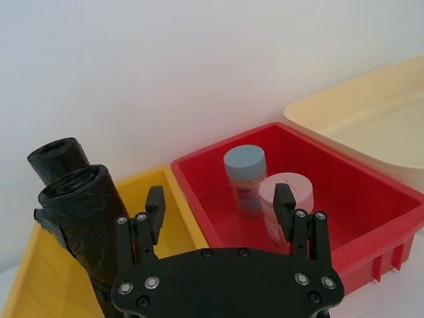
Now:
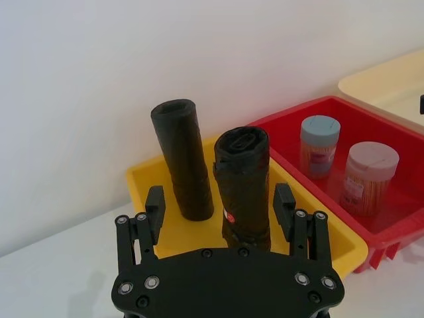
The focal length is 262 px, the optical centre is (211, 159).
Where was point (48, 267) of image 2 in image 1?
out of view
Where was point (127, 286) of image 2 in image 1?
on the gripper
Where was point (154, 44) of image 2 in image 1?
[55, 83]
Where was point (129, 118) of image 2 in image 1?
hidden
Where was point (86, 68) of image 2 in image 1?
out of view
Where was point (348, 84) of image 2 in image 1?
[299, 109]
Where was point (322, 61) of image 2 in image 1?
[265, 87]
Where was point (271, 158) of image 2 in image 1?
[183, 196]
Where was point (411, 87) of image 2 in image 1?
[381, 107]
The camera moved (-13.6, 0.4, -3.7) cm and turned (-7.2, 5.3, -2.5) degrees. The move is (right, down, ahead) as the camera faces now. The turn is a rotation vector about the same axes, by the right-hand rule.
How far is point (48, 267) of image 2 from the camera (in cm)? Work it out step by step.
Same point in image 1: out of view, so can't triangulate
Estimated depth ≈ 31.1 cm
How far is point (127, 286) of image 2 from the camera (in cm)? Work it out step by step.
Same point in image 1: it moves with the camera, so can't triangulate
Estimated depth ≈ 10.0 cm
